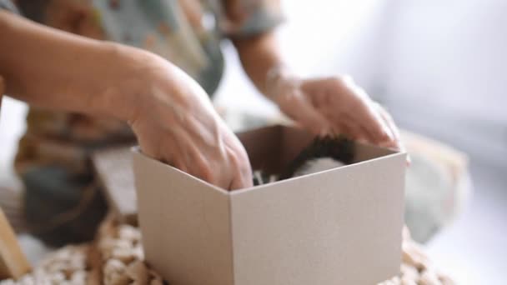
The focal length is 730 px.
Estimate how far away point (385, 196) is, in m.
0.574
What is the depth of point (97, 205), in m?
0.835
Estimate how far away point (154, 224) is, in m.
0.592
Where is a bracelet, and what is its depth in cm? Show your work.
Location: (277, 78)
Endpoints: (266, 94), (287, 67)
Apparent span = √((287 - 266)² + (94 - 67)²) = 34 px
Real span ≈ 3.8 cm
Distance from the camera = focal length · real span / apparent span = 730 · 3.8 / 34 = 81.6 cm
